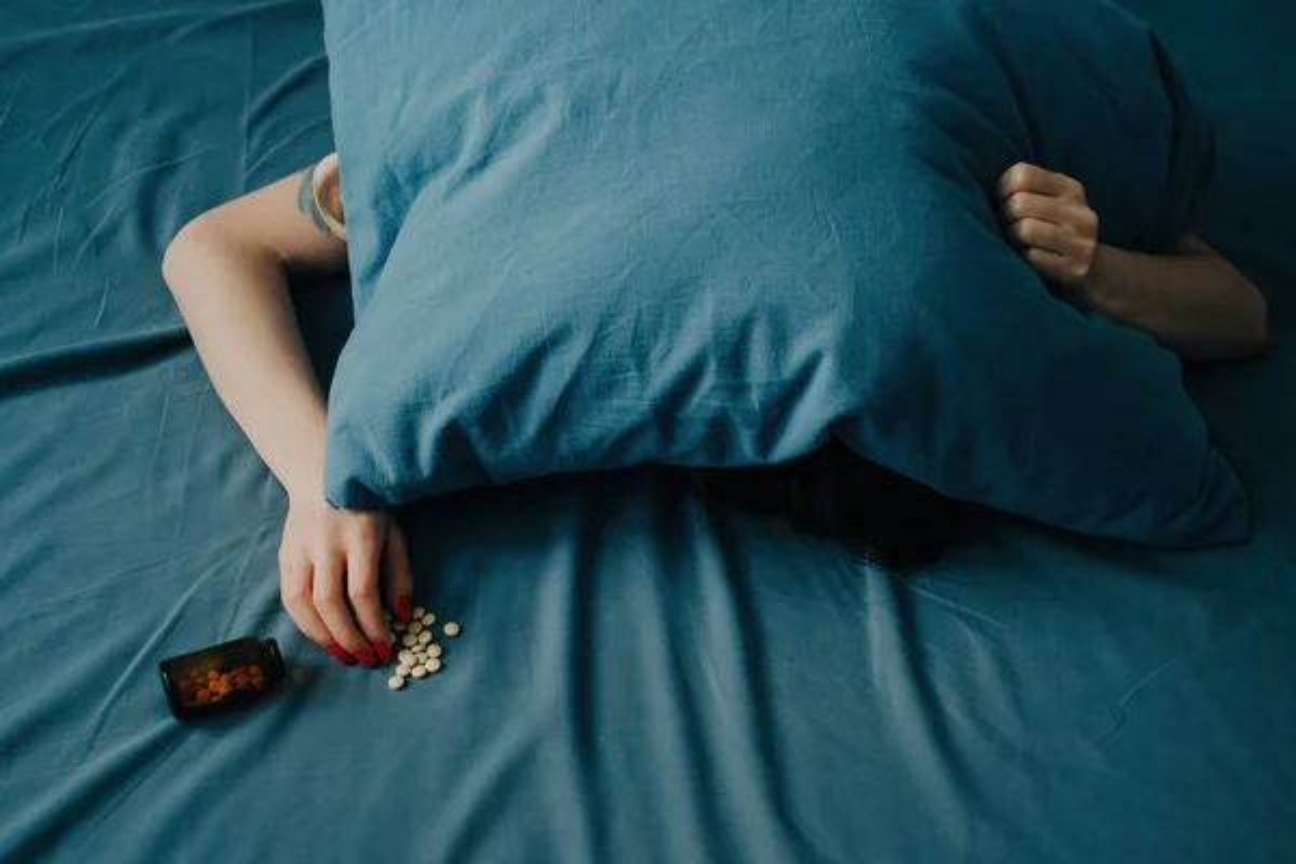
Work out how far the pill bottle at <221, 677> is from the camera's viewpoint. Use a full sentence. -> The camera sees the pill bottle at <221, 677> at a depth of 4.2 feet.
0.2 feet wide hole, the pill bottle at <221, 677> pass or not -> Yes
From the image, estimate how long the pill bottle at <221, 677> really is. Use a full sentence. -> Lengthwise, the pill bottle at <221, 677> comes in at around 0.3 feet.
